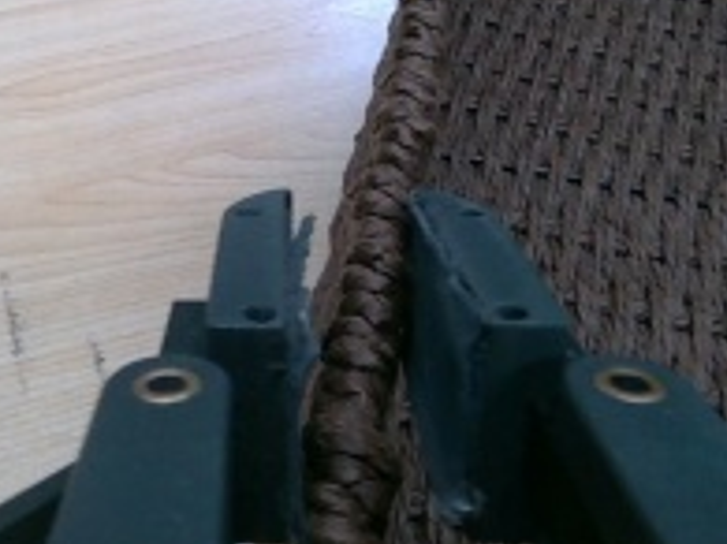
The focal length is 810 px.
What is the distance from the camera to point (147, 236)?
250 mm

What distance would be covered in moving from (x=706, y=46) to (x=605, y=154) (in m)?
0.082

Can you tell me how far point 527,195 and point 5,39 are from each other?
202mm

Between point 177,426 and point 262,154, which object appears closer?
point 177,426

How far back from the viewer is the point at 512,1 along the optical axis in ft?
1.013

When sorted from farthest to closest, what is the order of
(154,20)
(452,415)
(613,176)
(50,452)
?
(154,20), (613,176), (50,452), (452,415)

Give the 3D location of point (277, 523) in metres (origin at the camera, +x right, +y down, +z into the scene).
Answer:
(-0.009, 0.024, 0.080)

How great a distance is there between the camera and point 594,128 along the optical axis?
27.7cm

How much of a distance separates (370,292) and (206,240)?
0.162 metres

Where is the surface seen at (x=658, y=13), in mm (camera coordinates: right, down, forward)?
(113, -101, 322)

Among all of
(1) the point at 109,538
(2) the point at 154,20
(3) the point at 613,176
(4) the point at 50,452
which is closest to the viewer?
(1) the point at 109,538

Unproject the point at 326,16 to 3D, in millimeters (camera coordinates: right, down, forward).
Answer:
(-16, -106, 330)

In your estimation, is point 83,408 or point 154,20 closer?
point 83,408

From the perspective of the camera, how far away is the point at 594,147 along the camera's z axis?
0.273m

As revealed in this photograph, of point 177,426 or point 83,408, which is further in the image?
point 83,408

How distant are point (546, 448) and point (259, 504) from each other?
28 mm

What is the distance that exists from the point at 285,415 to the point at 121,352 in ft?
0.519

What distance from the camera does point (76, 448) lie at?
20.7 centimetres

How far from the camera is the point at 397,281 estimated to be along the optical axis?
10.3 cm

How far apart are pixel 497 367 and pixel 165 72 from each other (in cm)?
24.8

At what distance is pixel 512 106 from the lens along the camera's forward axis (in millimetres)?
276

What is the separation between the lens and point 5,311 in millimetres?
227

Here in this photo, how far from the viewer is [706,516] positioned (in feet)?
0.196
